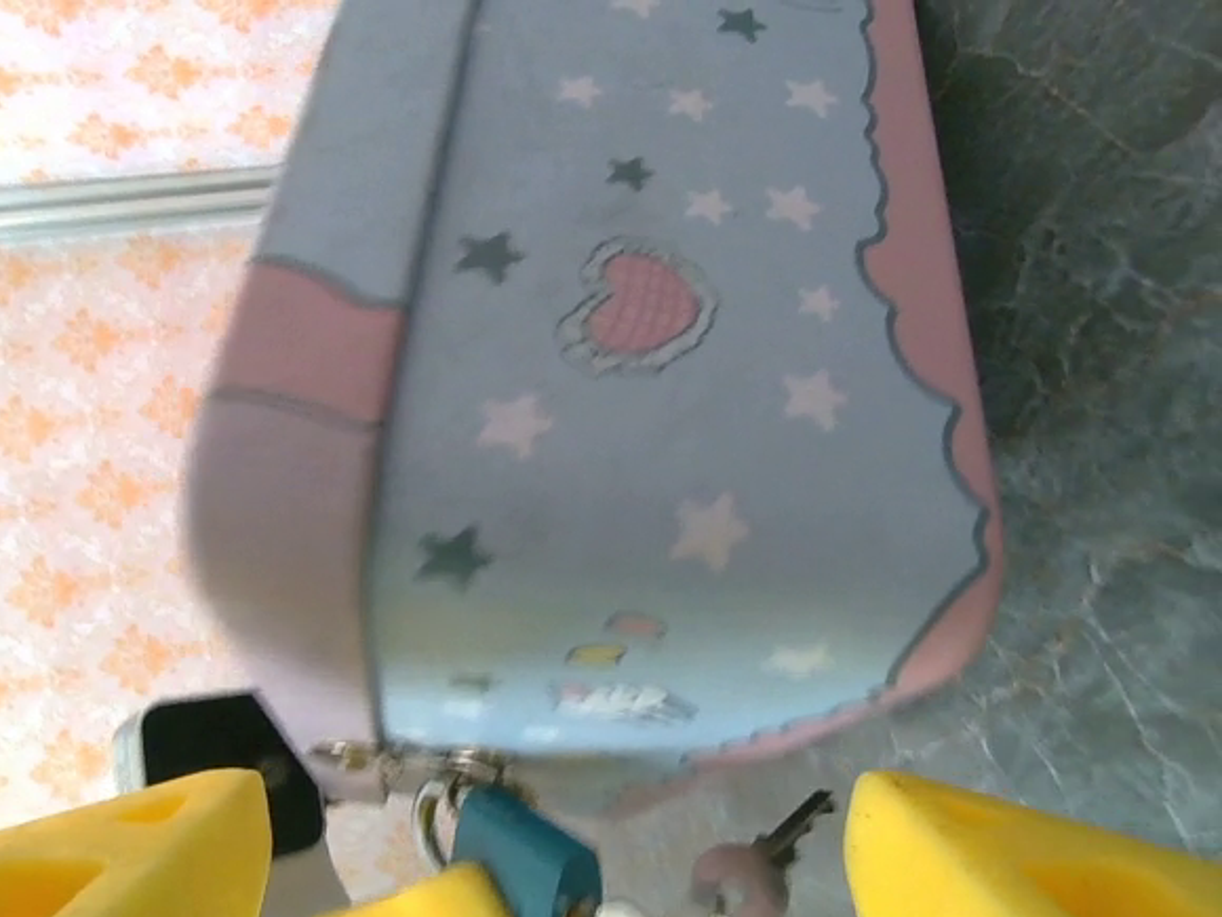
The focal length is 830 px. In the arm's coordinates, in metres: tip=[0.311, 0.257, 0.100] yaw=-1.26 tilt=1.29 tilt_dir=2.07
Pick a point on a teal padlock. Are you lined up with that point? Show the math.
Teal padlock: at (544, 873)
Going straight down, the gripper lands at: (1144, 649)
Error right in the picture ≈ -0.010 m
Error up in the picture ≈ -0.030 m
Picture right, in the arm's axes = (cos(yaw), sin(yaw)) = (cos(-1.26), sin(-1.26)) = (0.306, -0.952)
Picture up, in the arm's axes = (-sin(yaw), cos(yaw)) = (0.952, 0.306)
Move = error right × picture right + error up × picture up = -0.010 × (0.306, -0.952) + (-0.030) × (0.952, 0.306) = (-0.032, 0.000) m
Target = tip + move = (0.311, 0.257) + (-0.032, 0.000) = (0.279, 0.257) m
Distance to move = √((-0.032)² + 0.000²) = 0.032 m
Lined up (within 0.02 m)? 0.032 ≥ 0.02, so no
